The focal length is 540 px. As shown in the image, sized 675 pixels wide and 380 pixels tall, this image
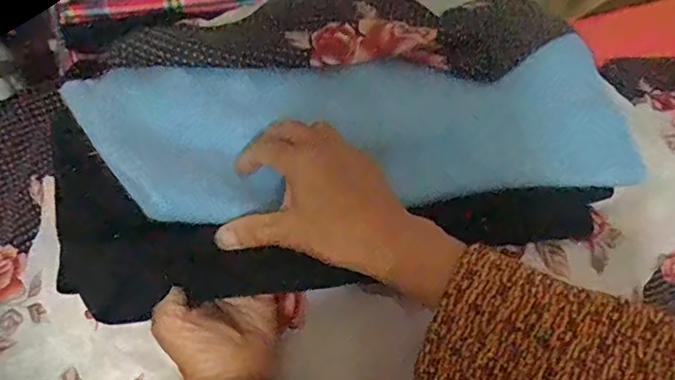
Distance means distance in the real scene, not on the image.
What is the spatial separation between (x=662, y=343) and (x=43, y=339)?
18.23 inches

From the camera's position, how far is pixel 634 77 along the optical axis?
672 millimetres

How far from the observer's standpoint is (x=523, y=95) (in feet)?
1.431

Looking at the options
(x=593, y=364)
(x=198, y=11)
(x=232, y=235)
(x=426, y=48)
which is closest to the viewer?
(x=593, y=364)

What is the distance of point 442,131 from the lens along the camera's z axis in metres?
0.429

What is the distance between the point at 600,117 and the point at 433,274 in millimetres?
229

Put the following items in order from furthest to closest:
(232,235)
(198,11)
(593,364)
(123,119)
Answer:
(198,11)
(123,119)
(232,235)
(593,364)

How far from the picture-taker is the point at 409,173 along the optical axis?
16.75 inches

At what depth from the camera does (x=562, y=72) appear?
451 mm

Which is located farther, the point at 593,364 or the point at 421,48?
the point at 421,48

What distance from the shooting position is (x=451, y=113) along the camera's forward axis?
0.436 metres

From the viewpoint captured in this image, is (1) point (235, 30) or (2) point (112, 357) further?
(1) point (235, 30)

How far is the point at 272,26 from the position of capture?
47.1 centimetres

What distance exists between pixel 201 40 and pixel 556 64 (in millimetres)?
301

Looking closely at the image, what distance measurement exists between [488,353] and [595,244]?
9.00 inches

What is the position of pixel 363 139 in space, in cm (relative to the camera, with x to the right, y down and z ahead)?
(2.1, -4.0, 43.2)

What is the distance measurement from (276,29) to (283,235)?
0.216m

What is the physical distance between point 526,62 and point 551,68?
0.072ft

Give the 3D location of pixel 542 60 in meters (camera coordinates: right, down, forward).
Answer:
(0.171, -0.108, 0.448)

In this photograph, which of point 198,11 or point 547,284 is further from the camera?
point 198,11

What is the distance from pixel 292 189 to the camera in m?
0.339

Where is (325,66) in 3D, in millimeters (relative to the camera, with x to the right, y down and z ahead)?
(-10, -102, 444)

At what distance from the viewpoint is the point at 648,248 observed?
517 mm
